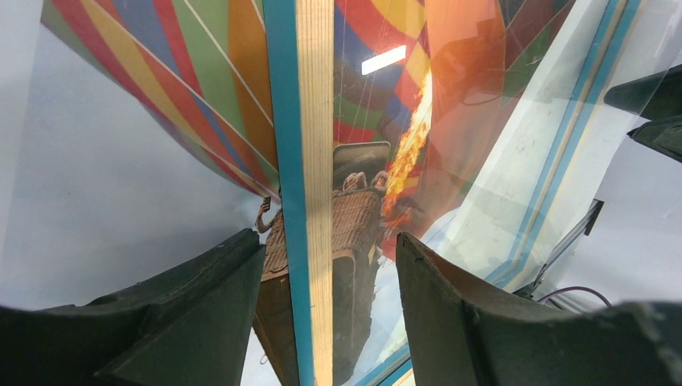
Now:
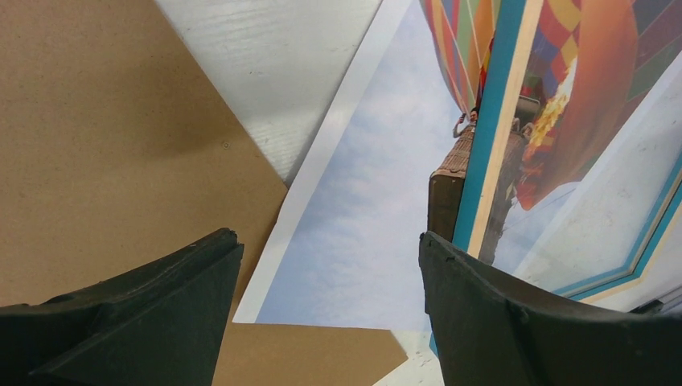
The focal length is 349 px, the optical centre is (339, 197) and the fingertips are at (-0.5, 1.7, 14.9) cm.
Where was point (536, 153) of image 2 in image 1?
[399, 201]
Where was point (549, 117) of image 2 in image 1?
[408, 156]
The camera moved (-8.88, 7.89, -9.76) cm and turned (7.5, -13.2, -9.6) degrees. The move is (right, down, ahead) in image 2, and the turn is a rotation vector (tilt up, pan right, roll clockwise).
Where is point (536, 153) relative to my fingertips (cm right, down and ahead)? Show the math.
Same point in image 1: (399, 201)
Lens distortion: small
Without the rotation = (399, 201) rotated by (-7.5, 13.2, 9.6) degrees = (482, 267)
Parallax in y = 267 - 153 = 114 px
Pixels from centre = 267 - 197 = 70 px
Depth = (focal length * move down - pixels from centre * move ahead) / parallax = (349 * 7.89 - 70 * (-9.76)) / 114 = (2753.61 - (-683.2)) / 114 = 3436.81 / 114 = 30.1 cm
Right of the camera: about 17.2 cm
Down from the camera: about -3.8 cm
From the fingertips = (right, down, depth) - fingertips = (17.2, -3.8, 30.1) - (-0.5, 1.7, 14.9) = (17.7, -5.5, 15.2) cm
Between the fingers? no
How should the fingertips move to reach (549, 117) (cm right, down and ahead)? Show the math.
Same point in image 1: (408, 156)
Lens distortion: small
Without the rotation = (408, 156) rotated by (-7.5, 13.2, 9.6) degrees = (499, 220)
Parallax in y = 220 - 117 = 103 px
Pixels from centre = 220 - 197 = 23 px
Depth = (focal length * move down - pixels from centre * move ahead) / parallax = (349 * 7.89 - 23 * (-9.76)) / 103 = (2753.61 - (-224.48)) / 103 = 2978.09 / 103 = 28.9 cm
Right of the camera: about 17.7 cm
Down from the camera: about -6.6 cm
From the fingertips = (right, down, depth) - fingertips = (17.7, -6.6, 28.9) - (-0.5, 1.7, 14.9) = (18.2, -8.3, 14.0) cm
Between the fingers? no
